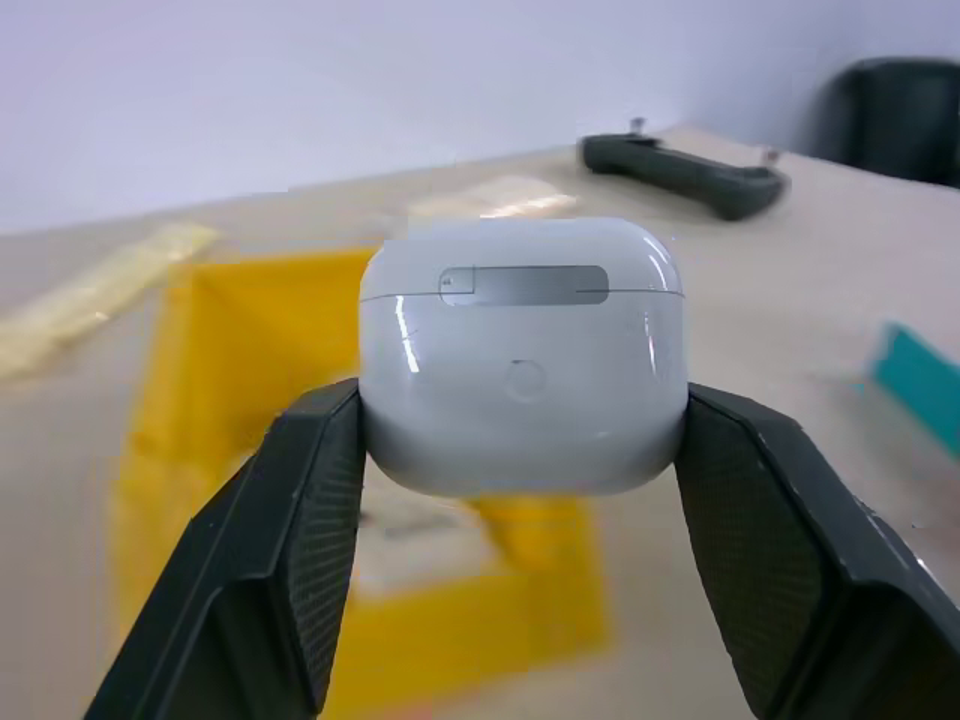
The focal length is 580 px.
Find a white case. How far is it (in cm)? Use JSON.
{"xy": [525, 371], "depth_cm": 8.9}
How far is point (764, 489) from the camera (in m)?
0.067
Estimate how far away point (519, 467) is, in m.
0.089
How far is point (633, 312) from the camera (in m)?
0.090
